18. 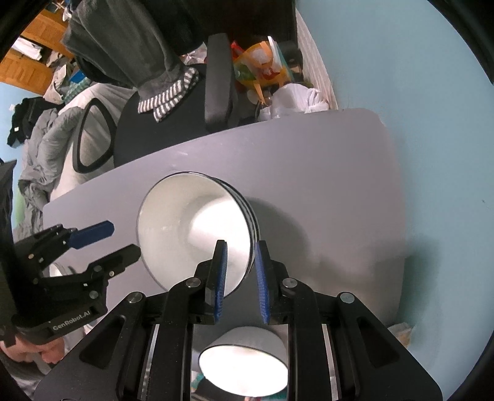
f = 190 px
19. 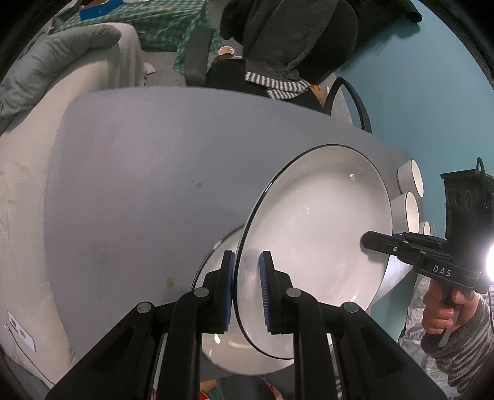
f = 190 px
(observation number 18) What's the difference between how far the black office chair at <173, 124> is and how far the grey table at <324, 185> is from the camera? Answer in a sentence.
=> It's 33 cm farther away.
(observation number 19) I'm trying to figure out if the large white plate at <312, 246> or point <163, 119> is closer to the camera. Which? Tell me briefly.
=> The large white plate at <312, 246>.
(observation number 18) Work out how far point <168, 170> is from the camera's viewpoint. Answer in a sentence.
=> The depth is 25 cm.
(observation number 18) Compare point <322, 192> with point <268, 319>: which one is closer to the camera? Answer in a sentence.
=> Point <268, 319> is closer to the camera.
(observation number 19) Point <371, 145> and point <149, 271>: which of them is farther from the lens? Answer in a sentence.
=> I think point <371, 145>.
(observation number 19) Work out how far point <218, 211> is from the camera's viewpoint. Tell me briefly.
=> Close to 20 cm.
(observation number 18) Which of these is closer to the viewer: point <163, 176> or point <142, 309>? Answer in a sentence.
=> Point <142, 309> is nearer.
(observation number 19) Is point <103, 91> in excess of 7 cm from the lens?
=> yes
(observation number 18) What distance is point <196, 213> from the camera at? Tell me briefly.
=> 19 cm from the camera.
